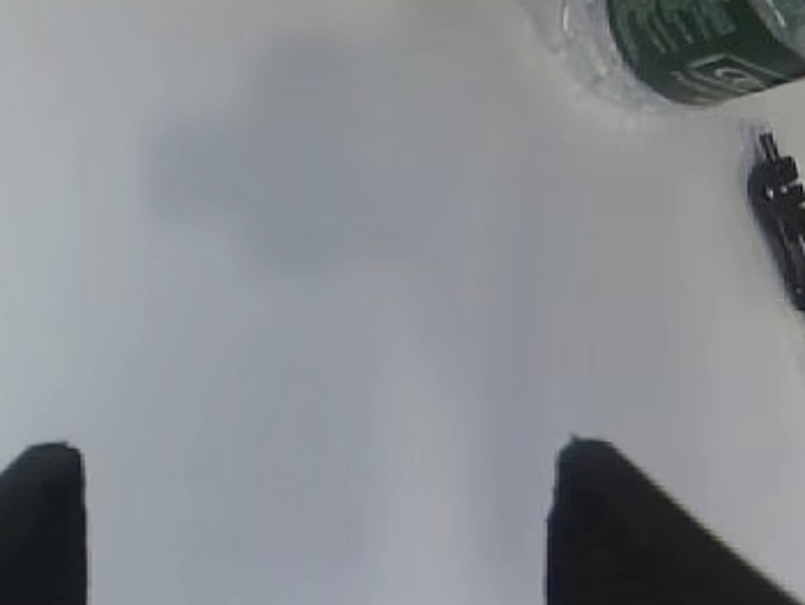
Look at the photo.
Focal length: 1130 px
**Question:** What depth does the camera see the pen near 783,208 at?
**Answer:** 14.2 in.

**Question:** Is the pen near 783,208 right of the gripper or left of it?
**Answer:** Right.

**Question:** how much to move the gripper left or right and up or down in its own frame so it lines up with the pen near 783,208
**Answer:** Right by 5.9 in, then down by 2.0 in.

